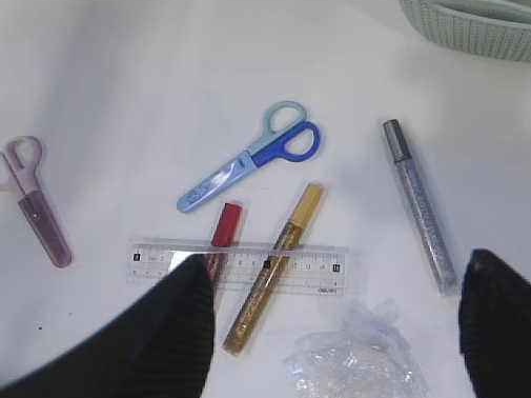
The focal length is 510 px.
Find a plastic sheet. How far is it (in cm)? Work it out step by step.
Pixel: (358, 369)
Edges: (299, 397), (408, 345)
Size in pixels = √((408 - 299)² + (397 - 345)²) = 121 px
Actual size ≈ 8.2 cm
Depth = focal length × actual size / size in pixels = 510 × 8.2 / 121 = 34.6 cm
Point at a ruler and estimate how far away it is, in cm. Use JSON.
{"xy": [237, 264], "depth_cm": 37.4}
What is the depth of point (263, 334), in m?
0.367
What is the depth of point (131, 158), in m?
0.424
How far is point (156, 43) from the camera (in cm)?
45.0
